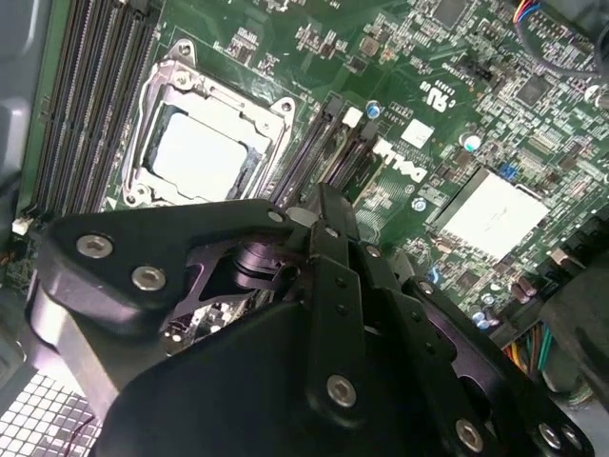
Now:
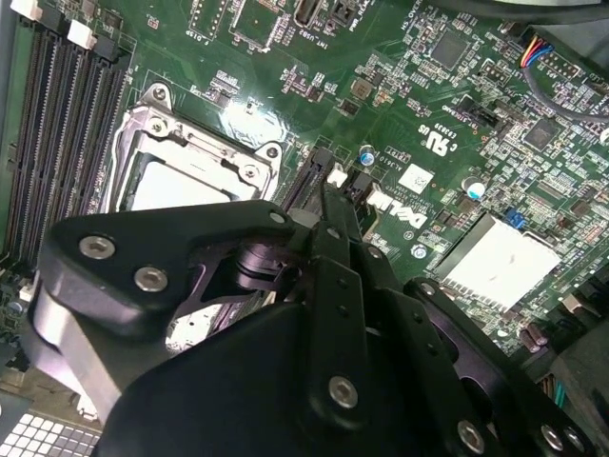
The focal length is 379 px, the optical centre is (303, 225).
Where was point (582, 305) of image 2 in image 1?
[569, 257]
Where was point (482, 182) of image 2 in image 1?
[478, 136]
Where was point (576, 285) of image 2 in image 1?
[563, 239]
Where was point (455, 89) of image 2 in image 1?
[454, 47]
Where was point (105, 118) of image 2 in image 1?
[134, 72]
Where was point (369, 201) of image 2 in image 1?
[375, 150]
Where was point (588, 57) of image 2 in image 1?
[575, 22]
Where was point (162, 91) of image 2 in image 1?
[187, 47]
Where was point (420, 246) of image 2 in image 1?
[420, 199]
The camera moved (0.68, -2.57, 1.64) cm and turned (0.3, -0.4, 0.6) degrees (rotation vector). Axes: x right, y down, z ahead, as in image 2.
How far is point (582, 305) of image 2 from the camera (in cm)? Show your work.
Match in image 1: (569, 257)
Lens distortion: small
Corrected for the turn = (569, 257) rotated by (-0.3, 0.4, -0.6) degrees = (573, 256)
Shift in y = 256 − 305 = -49 px
Pixels from centre = 256 − 225 = 31 px
Depth = (focal length × move down − pixels from centre × move ahead) ÷ shift = (379 × (-2.57) − 31 × 1.64) ÷ (-49) = (-974.03 − 50.84) ÷ (-49) = -1024.87 ÷ (-49) = 20.9 cm
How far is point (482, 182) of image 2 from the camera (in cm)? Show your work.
Match in image 1: (478, 136)
Lens distortion: small
Corrected for the turn = (478, 136) rotated by (-0.3, 0.4, -0.6) degrees = (480, 136)
Shift in y = 136 − 182 = -46 px
Pixels from centre = 136 − 225 = -89 px
Depth = (focal length × move down − pixels from centre × move ahead) ÷ shift = (379 × (-2.57) − (-89) × 1.64) ÷ (-46) = (-974.03 − (-145.96)) ÷ (-46) = -828.07 ÷ (-46) = 18.0 cm
